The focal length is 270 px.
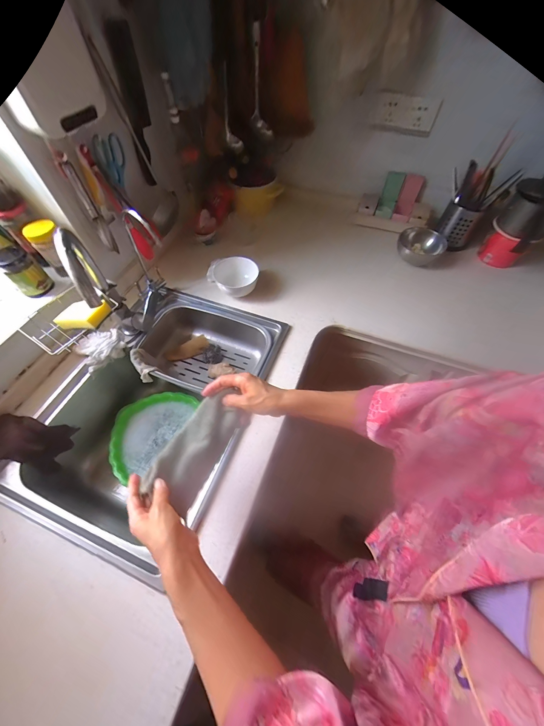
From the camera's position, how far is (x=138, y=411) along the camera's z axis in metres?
0.760

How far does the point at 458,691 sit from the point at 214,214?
1.115 metres

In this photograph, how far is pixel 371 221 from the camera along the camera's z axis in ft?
3.206

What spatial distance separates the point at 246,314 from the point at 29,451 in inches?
23.08

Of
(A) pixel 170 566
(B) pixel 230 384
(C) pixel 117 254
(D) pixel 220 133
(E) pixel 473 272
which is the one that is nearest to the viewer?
(A) pixel 170 566

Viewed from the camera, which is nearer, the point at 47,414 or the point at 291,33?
the point at 47,414

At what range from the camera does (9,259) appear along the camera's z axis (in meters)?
0.577

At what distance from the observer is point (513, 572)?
0.184m

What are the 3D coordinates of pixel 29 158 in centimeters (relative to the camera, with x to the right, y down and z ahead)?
(-46.2, -39.0, 50.8)

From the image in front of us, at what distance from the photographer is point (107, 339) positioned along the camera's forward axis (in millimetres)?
683

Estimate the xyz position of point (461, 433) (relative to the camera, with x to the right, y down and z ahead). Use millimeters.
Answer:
(223, 82, 313)

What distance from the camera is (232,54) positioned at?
0.694m

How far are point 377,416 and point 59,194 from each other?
76.8cm

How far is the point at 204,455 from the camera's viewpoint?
44.2 cm

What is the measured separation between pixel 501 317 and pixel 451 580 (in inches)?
47.24

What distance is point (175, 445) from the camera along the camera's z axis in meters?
0.446

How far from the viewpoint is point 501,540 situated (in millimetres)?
196

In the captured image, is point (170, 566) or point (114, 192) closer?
point (170, 566)

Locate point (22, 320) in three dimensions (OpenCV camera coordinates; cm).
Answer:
(-56.3, -9.5, 60.1)

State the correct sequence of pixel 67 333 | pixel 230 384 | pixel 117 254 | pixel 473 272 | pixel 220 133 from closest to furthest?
pixel 230 384
pixel 67 333
pixel 117 254
pixel 220 133
pixel 473 272

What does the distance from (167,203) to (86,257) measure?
339 mm

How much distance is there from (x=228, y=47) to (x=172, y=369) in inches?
34.03
